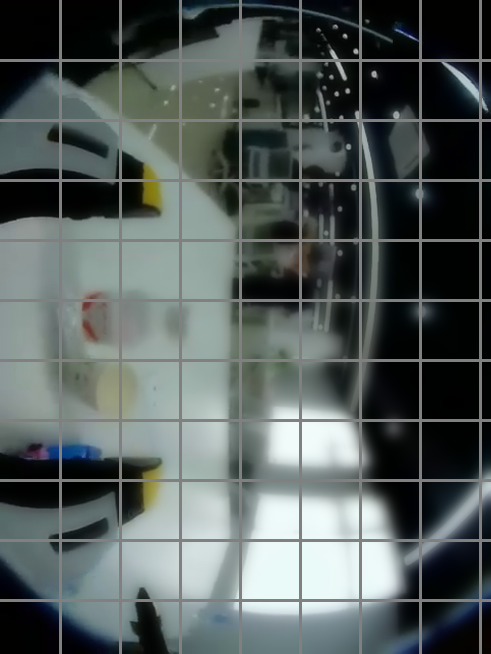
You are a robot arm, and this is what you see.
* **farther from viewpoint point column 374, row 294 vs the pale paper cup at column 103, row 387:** Point column 374, row 294
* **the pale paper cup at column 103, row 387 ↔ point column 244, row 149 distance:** 3.0 m
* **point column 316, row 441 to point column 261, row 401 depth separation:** 0.9 m
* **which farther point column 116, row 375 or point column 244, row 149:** Point column 244, row 149
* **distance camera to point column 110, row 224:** 0.2 m
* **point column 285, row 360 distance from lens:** 3.3 m
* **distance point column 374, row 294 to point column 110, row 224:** 4.0 m
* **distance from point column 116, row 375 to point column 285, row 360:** 3.2 m
